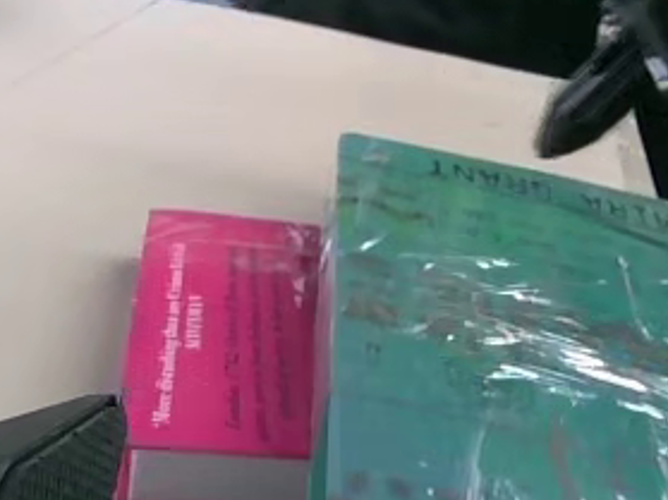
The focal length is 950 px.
Query: Need the camera-distance difference: the spot at column 61, row 46 minus the spot at column 580, row 226. Use cm. Answer in JSON.
Result: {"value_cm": 28.1}
Query: Which of the spot at column 20, row 230 and the spot at column 623, row 276 is at the front, depth-wise? Answer in JSON.
Result: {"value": "spot at column 623, row 276"}
Query: What's the camera's distance to the spot at column 508, row 228 (cm)? Answer in JSON.
Result: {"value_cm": 34.3}
Query: How far is the spot at column 508, row 228 located from the spot at column 501, row 415 (cm)? Answer in JSON.
Result: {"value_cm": 11.8}
